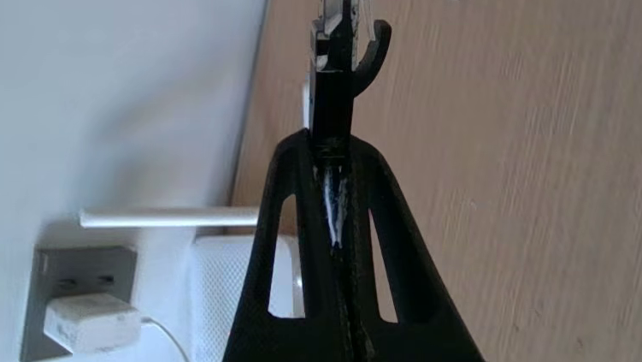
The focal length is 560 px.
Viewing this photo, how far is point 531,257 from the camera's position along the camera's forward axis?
38.5cm

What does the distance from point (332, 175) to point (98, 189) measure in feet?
1.16

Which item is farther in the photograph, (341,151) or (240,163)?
(240,163)

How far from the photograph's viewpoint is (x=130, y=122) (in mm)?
433

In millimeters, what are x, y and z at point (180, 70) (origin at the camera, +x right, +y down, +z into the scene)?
(-120, -94, 465)

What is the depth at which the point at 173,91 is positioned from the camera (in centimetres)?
46.4

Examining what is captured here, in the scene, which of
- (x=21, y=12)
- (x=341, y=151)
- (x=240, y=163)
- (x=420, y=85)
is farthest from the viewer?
(x=240, y=163)

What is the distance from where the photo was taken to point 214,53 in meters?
0.49

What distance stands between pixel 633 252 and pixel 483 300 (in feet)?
0.32

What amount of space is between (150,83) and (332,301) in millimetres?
395

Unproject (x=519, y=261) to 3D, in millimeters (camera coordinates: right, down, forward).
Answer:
(132, 54, 389)

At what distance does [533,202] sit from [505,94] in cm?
7.6

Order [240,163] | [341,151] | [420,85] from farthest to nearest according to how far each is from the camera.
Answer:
[240,163] > [420,85] > [341,151]

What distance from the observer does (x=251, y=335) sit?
0.08m

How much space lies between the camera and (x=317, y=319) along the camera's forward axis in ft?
0.27

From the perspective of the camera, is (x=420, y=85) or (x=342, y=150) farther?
(x=420, y=85)

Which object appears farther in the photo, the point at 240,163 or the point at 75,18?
the point at 240,163

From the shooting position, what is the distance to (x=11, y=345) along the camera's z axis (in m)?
0.39

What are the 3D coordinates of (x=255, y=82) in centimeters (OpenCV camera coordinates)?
(-6.5, -9.5, 52.9)

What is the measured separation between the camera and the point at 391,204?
0.349ft

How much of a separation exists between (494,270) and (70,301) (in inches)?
12.31

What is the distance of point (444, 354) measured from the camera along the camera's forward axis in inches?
3.14

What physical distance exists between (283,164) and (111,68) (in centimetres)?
34.2
